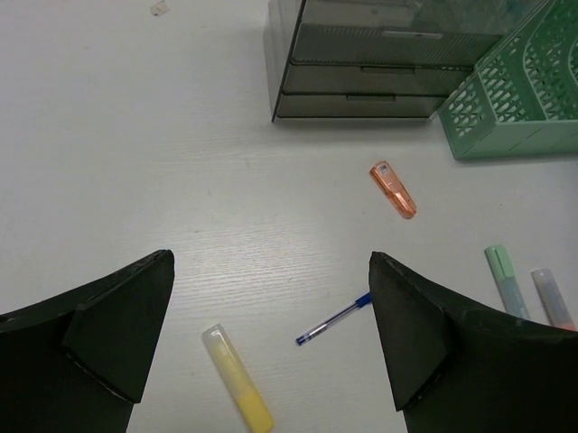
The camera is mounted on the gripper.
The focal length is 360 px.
Query: Depth estimate for the point at x=23, y=193, please. Roughly is fine.
Result: About 40 centimetres.
Query: Assess if the point at x=365, y=62 is at a larger distance from the camera than the point at x=414, y=188. Write 1 for yes and 0 for no.
Result: 0
Query: How far apart are the point at x=392, y=50 and the point at x=498, y=109 in real space, point to point? Roughly is fine.
Result: About 28 centimetres.
Query: How far apart, point to point, are the point at x=127, y=56 and the point at x=414, y=188? Roughly is fine.
Result: About 44 centimetres.
Query: Depth reading at the point at x=498, y=109? Roughly is fine.
Result: About 56 centimetres.
Query: Would you say the point at x=392, y=50 sits under 90 centimetres away from the camera? Write 1 for yes and 0 for no.
Result: 1
Query: How far into the scene is the point at x=108, y=96, counting from the camera? Roughly is fine.
Result: About 46 centimetres.
Query: In three-dimensional space, how far apart are the point at x=365, y=62 and the point at x=23, y=193? Roughly is fine.
Result: About 42 centimetres.
